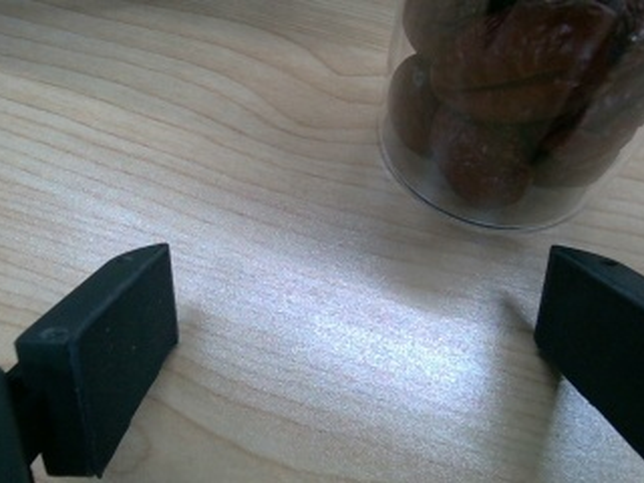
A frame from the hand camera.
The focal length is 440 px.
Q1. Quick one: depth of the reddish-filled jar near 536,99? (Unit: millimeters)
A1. approx. 103 mm

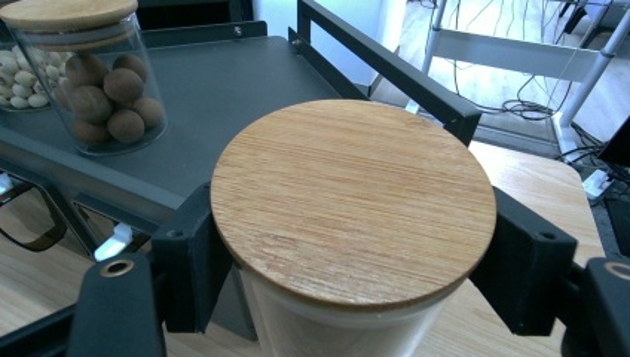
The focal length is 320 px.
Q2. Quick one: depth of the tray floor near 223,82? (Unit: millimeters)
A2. approx. 266 mm

